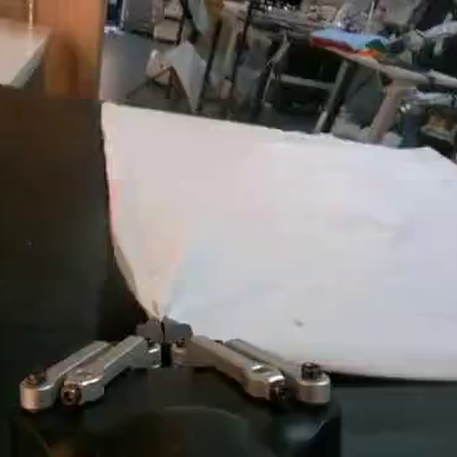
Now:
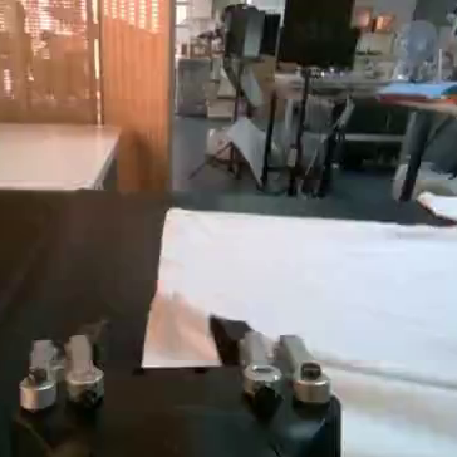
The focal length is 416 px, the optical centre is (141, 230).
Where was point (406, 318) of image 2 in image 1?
[259, 220]
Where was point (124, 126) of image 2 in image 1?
[55, 27]
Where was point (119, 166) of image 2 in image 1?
[49, 73]
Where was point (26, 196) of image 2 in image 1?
out of view
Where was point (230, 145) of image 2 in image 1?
[170, 69]
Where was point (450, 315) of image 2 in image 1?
[293, 222]
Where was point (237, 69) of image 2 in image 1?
out of view
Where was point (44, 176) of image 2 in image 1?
out of view
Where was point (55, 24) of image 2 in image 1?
out of view
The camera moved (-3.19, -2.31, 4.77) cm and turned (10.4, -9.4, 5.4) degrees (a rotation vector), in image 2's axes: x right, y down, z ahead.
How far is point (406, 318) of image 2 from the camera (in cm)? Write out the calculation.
Match in image 1: (259, 220)
Lens distortion: small
With the camera's turn undone = (259, 220) rotated by (-10.4, 9.4, -5.4) degrees = (341, 283)
Shift in x = 341 - 406 = -65 px
Pixels from centre = 341 - 141 = 200 px
Depth = (focal length * move right - pixels from centre * move ahead) / shift = (416 * (-3.19) - 200 * 4.77) / (-65) = (-1327.04 - 954) / (-65) = -2281.04 / (-65) = 35.1 cm
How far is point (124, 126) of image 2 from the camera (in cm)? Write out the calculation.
Match in image 1: (55, 27)
Lens distortion: small
With the camera's turn undone = (55, 27) rotated by (-10.4, 9.4, -5.4) degrees = (114, 122)
Shift in x = 114 - 124 = -10 px
Pixels from centre = 114 - 141 = -27 px
Depth = (focal length * move right - pixels from centre * move ahead) / shift = (416 * (-3.19) - (-27) * 4.77) / (-10) = (-1327.04 - (-128.79)) / (-10) = -1198.25 / (-10) = 119.8 cm
